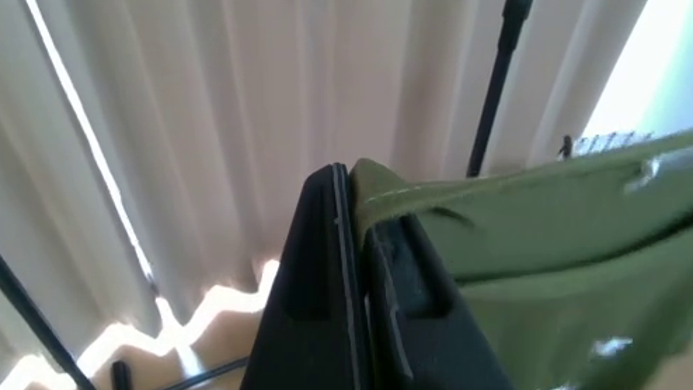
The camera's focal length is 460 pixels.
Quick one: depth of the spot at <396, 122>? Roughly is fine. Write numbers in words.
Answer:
one hundred four centimetres
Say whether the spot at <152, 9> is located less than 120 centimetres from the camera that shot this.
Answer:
yes
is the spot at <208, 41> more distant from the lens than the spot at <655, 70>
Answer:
no
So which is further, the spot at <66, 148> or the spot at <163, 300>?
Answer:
the spot at <163, 300>
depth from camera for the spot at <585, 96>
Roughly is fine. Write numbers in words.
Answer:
one hundred thirty-four centimetres
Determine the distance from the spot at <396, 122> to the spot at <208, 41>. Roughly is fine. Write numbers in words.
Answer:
forty-seven centimetres
